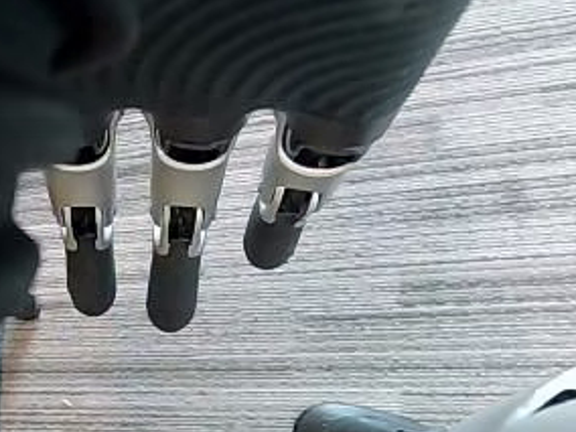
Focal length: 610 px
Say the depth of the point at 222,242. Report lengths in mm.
591 mm
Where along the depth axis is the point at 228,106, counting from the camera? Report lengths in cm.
8.9 cm
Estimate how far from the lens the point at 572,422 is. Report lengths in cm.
16.0 cm
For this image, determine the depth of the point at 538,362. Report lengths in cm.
53.3 cm
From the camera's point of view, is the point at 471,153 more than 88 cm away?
no
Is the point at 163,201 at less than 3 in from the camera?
no
